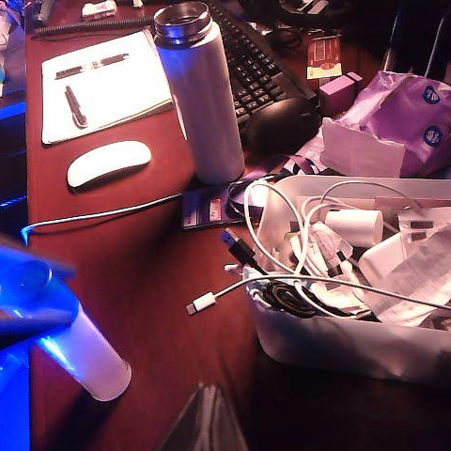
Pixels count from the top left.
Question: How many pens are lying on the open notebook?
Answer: Two pens

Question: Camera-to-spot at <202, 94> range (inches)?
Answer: 17.5

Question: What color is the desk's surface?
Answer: Reddish brown

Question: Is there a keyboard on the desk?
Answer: Yes, there is a black keyboard on the desk.

